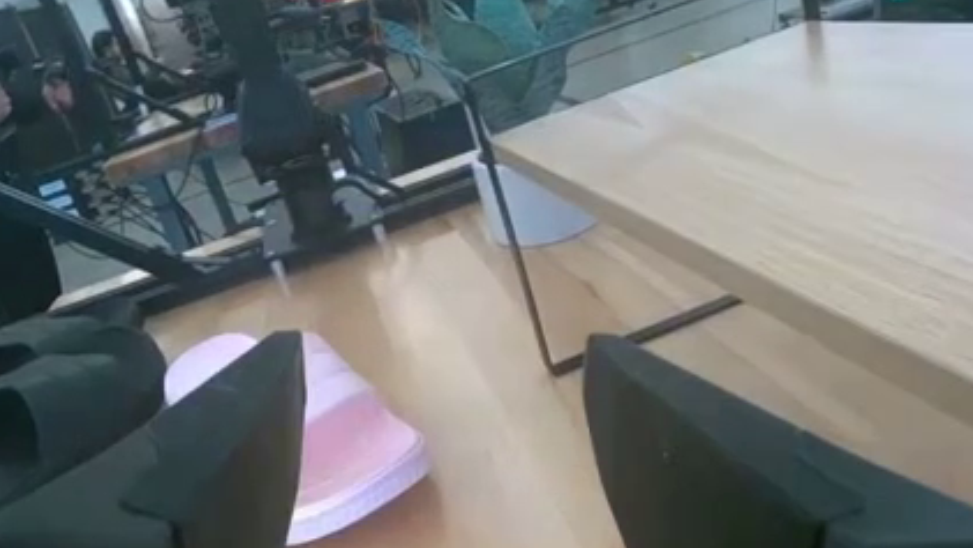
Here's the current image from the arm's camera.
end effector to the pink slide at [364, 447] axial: 9.1 in
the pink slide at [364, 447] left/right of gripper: Left
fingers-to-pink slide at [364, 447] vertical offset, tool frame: 7.0 in down
